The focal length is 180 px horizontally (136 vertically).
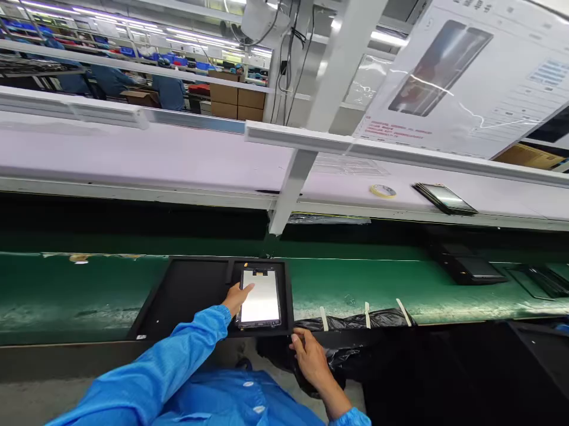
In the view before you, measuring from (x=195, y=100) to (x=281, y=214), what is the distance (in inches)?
290.12

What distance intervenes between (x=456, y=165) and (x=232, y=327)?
716mm

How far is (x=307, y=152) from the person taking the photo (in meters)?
0.341

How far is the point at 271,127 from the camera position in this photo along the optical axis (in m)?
0.266

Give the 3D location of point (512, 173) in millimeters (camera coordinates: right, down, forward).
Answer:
(454, -103, 365)

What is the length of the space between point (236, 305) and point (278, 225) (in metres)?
0.305

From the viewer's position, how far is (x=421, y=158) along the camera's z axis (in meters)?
0.323

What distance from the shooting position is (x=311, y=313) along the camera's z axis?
0.718m

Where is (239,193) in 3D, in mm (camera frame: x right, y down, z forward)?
(-114, -65, 465)

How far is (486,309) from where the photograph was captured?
35.85 inches

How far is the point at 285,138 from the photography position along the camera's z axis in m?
0.275

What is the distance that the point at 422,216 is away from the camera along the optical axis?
0.602 meters

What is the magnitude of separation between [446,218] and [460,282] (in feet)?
2.179

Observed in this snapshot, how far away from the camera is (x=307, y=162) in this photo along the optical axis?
0.357m

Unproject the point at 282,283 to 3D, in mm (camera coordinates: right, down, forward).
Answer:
(-8, 336, 675)

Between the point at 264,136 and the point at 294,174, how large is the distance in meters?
0.131

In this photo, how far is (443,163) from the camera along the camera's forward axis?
0.334m

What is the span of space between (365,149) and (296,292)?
74.3cm
